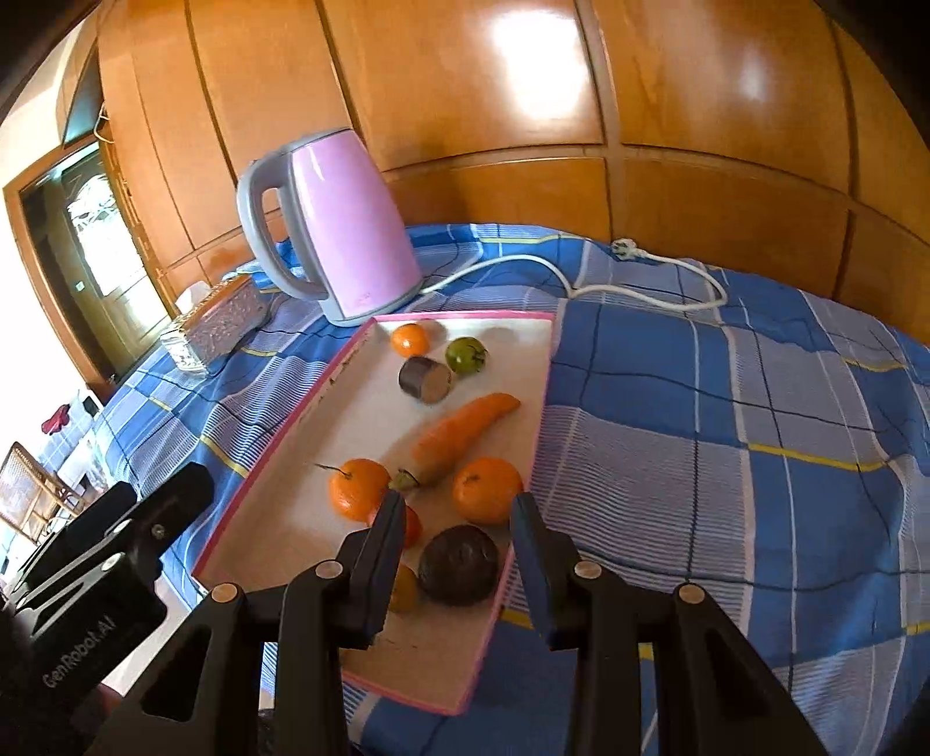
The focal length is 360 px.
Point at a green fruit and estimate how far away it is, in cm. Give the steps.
Position in the image: (466, 355)
Edges: (445, 355), (486, 355)
Apparent span = 486 - 445 = 41 px
Actual span ≈ 3.4 cm
Depth = focal length · actual span / apparent span = 360 · 3.4 / 41 = 29.9 cm
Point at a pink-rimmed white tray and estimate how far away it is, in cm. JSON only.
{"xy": [279, 523], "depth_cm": 22.3}
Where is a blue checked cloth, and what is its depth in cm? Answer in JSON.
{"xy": [747, 450], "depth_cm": 19.5}
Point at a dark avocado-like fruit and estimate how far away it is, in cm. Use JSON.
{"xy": [460, 563], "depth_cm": 16.3}
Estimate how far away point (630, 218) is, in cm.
40.5
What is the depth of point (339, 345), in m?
0.40
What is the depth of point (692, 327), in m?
0.28
